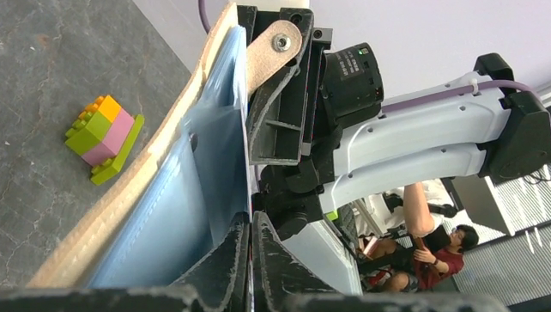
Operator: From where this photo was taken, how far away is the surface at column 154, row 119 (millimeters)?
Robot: 491 mm
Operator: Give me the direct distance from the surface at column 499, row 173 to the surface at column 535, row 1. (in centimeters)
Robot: 37.9 cm
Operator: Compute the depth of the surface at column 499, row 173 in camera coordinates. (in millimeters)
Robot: 438 mm
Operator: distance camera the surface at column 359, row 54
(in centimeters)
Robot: 32.6 cm
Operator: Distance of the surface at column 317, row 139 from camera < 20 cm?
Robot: Nope
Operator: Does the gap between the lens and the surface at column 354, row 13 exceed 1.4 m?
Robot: Nope
